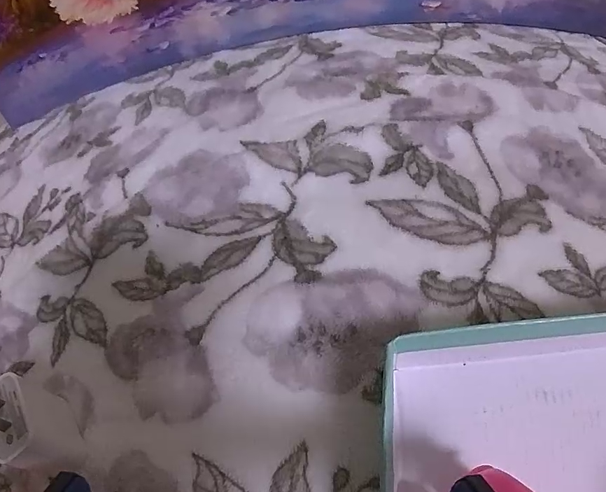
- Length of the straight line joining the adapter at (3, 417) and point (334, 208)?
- about 18.8 cm
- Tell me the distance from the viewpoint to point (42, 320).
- about 21.7 cm
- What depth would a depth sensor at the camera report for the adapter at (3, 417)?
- about 14.4 cm
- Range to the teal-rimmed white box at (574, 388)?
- about 14.9 cm
